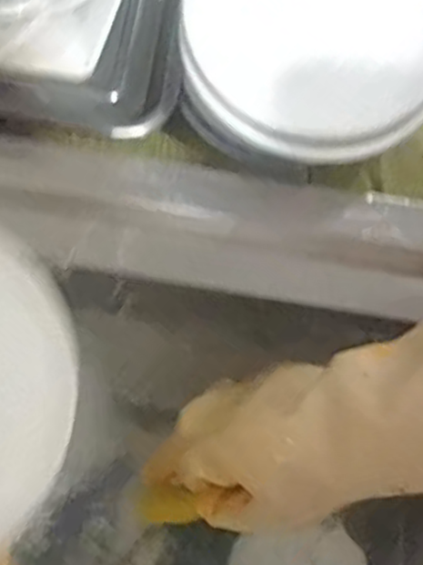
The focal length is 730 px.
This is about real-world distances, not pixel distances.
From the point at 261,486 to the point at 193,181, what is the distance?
18.3 cm

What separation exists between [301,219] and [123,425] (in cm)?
20.5

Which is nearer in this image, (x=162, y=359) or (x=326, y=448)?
(x=326, y=448)

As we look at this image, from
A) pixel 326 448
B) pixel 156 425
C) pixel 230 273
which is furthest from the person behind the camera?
pixel 156 425

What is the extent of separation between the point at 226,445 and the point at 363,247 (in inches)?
5.83

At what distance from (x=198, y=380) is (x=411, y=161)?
0.227 meters

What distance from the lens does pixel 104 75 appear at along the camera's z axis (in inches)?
21.19

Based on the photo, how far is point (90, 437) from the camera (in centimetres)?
53.6

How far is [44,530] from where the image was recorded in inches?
20.08

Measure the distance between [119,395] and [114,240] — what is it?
0.150 metres

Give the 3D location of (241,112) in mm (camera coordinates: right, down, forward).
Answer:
(17, -99, 419)

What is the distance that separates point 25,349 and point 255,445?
171 millimetres

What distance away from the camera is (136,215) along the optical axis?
44.8 centimetres

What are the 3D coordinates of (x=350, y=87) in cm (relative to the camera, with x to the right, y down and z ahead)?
(8.2, -11.5, 43.1)

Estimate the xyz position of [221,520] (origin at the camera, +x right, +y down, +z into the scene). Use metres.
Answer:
(0.004, 0.145, 0.473)

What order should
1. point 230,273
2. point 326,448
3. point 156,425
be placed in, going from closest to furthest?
point 326,448, point 230,273, point 156,425

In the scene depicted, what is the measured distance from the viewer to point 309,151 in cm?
42.3

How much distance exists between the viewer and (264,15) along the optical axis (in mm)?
440

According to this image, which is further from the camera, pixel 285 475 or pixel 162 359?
pixel 162 359

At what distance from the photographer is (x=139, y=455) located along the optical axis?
546 mm

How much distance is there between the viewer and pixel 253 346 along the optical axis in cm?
56.3

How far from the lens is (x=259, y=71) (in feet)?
1.409
